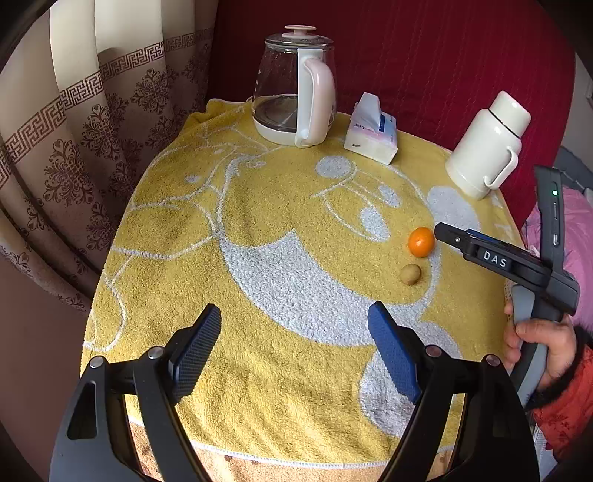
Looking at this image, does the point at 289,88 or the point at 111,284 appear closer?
the point at 111,284

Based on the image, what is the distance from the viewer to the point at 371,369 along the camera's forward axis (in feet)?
0.669

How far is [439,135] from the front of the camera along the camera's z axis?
71.3cm

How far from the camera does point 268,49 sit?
24.3cm

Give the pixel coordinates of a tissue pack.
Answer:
[370, 135]

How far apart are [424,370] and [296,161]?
1.093 feet

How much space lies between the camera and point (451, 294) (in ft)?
0.841

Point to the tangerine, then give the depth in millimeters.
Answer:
(420, 241), 262 millimeters

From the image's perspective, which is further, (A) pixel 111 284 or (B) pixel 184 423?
(A) pixel 111 284

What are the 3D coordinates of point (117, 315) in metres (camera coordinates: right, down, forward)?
(-0.199, 0.080, 0.190)

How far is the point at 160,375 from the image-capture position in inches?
2.38

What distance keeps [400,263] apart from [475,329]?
161 mm

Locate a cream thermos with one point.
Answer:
[486,148]

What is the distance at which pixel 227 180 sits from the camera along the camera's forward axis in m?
0.298

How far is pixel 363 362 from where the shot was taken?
0.681 ft

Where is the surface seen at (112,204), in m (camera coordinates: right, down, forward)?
(-0.465, -0.101, 0.439)

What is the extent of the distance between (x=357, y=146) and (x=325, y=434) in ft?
1.367

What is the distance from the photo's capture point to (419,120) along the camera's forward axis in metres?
0.700

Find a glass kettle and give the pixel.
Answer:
(292, 88)

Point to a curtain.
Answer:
(74, 129)

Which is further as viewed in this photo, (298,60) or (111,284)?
(298,60)

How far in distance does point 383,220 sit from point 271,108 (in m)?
0.272
